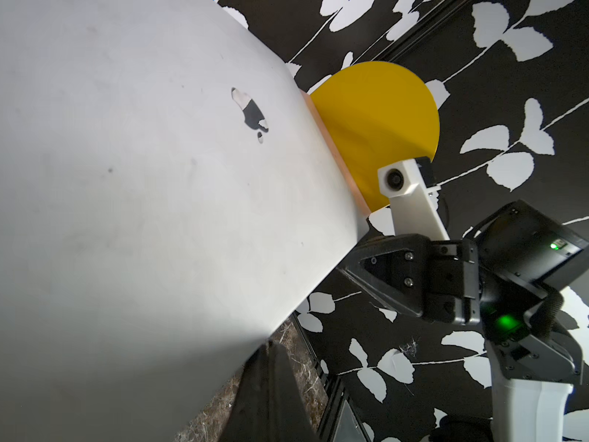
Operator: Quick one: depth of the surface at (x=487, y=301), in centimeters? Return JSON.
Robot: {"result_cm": 26.6}
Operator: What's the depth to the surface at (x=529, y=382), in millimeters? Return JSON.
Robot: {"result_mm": 269}
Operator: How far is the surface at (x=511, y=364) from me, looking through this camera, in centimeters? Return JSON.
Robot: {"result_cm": 26.6}
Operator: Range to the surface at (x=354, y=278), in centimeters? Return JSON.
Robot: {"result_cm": 21.1}
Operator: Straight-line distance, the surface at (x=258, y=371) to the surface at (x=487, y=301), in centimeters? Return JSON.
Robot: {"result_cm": 27.5}
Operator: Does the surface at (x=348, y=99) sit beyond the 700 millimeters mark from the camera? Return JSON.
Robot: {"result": false}
